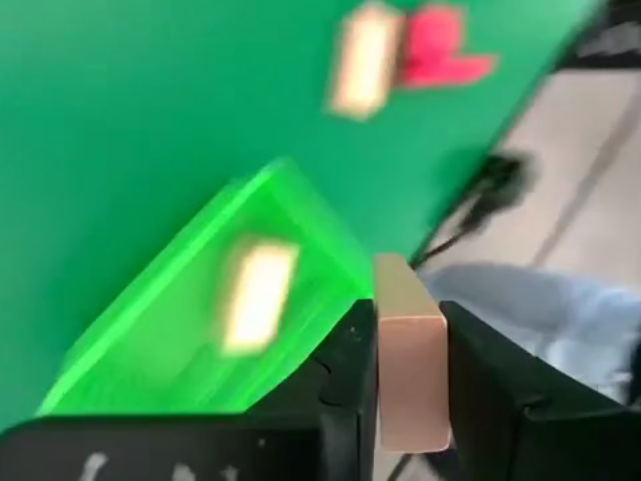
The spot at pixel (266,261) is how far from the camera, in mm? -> ~246 mm
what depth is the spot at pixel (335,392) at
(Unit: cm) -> ~6.0 cm
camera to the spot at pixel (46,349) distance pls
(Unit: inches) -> ~9.2 in
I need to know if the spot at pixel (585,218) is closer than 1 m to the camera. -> No
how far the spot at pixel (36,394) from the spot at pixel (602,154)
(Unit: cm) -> ~243.8 cm
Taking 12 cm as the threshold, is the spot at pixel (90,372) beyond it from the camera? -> Yes
